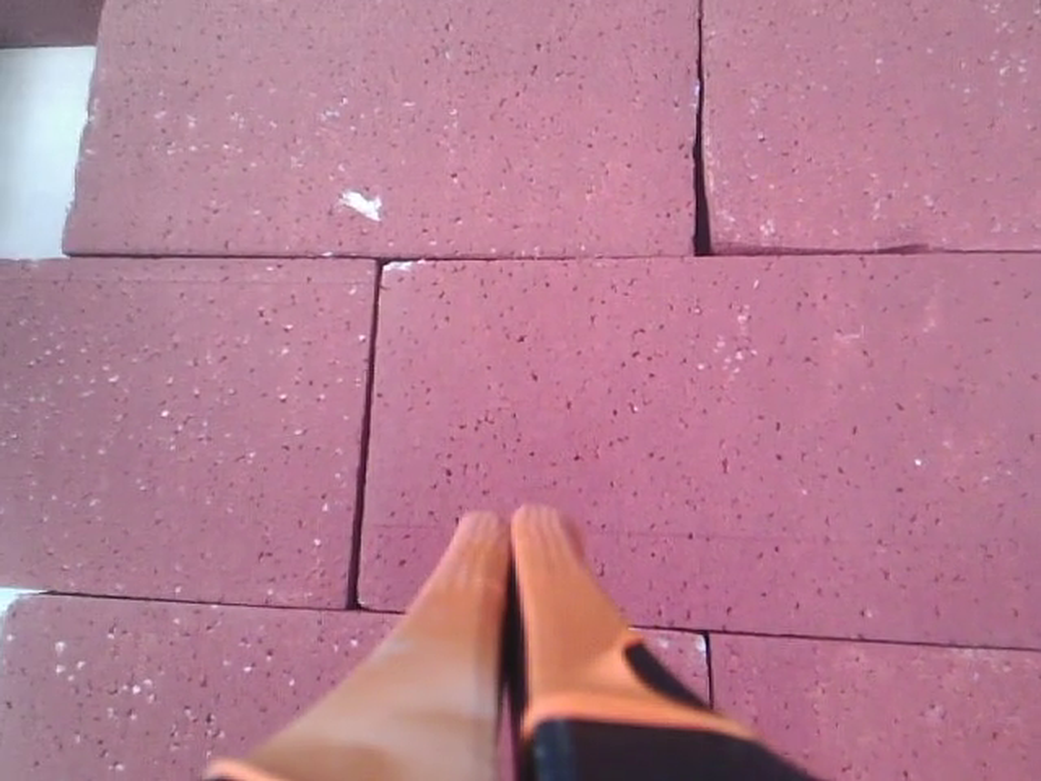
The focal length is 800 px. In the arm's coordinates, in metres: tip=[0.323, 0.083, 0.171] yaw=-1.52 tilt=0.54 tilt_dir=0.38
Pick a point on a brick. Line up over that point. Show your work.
Brick: pixel (182, 399)
Spot straight below the gripper: (591, 524)
Error right in the image ≈ -0.145 m
Error up in the image ≈ 0.040 m
Image right, in the arm's axes = (cos(yaw), sin(yaw)) = (cos(-1.52), sin(-1.52)) = (0.051, -0.999)
Image up, in the arm's axes = (-sin(yaw), cos(yaw)) = (0.999, 0.051)
Move = error right × image right + error up × image up = -0.145 × (0.051, -0.999) + 0.040 × (0.999, 0.051) = (0.033, 0.147) m
Goal = tip + move = (0.323, 0.083) + (0.033, 0.147) = (0.356, 0.230) m
Length of the move = √(0.033² + 0.147²) = 0.151 m
Lined up before moving (within 0.02 m)? 0.151 ≥ 0.02, so no
